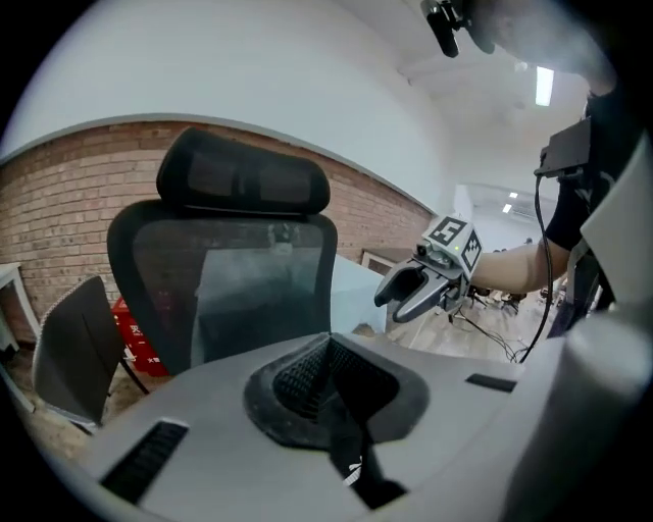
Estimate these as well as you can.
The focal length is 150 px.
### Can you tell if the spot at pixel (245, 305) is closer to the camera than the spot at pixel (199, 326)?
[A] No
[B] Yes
A

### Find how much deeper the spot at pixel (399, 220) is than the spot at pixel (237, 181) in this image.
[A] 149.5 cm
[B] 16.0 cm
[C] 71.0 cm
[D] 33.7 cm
A

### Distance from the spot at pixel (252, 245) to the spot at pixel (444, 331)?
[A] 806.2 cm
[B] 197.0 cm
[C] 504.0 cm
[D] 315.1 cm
B

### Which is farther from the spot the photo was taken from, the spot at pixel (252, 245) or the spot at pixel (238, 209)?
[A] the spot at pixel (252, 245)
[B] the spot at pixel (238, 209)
A

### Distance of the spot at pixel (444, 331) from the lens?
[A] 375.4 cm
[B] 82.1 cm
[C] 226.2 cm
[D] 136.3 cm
D

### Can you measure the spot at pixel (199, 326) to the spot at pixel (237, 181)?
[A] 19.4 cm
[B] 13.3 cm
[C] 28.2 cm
C

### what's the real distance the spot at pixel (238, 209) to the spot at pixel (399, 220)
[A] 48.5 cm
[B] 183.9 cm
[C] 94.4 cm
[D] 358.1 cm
B

